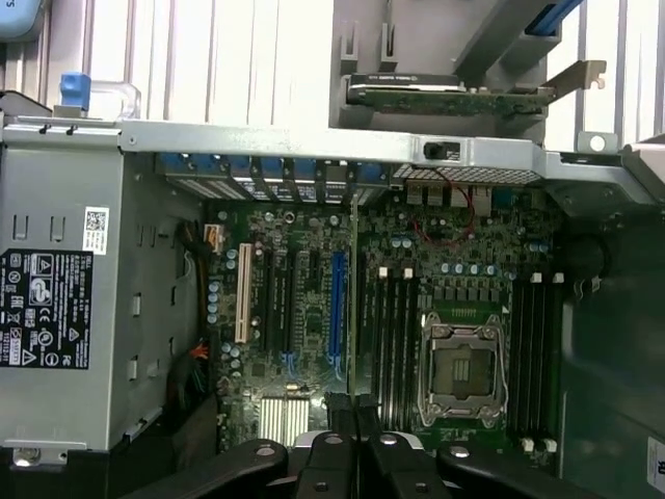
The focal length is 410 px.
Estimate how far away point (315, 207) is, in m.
0.369
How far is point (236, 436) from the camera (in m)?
0.364
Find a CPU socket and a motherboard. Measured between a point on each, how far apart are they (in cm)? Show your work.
CPU socket: at (462, 373), depth ≈ 36.6 cm
Motherboard: at (409, 298), depth ≈ 36.7 cm
Difference in the image plane ≈ 8.2 cm
Depth difference = 36.7 - 36.6 = 0.1 cm
Total distance = √(difference in the image plane² + depth difference²) = √(8.2² + 0.1²) = 8.2 cm
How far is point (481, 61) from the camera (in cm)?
36.2
